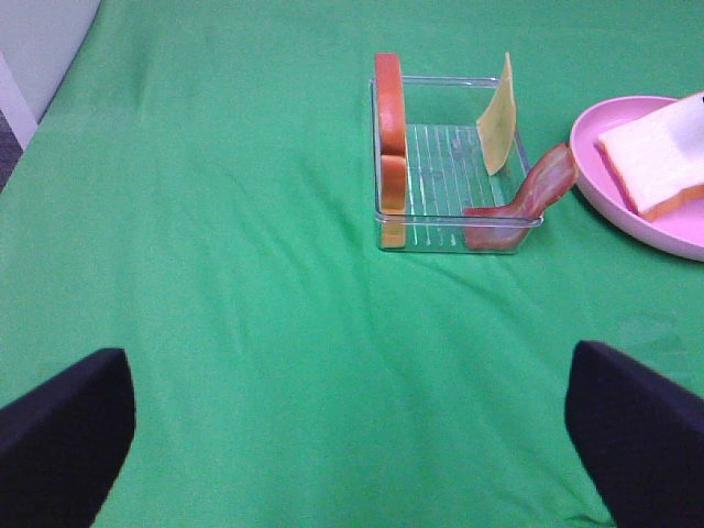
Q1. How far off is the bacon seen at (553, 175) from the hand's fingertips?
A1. 344 millimetres

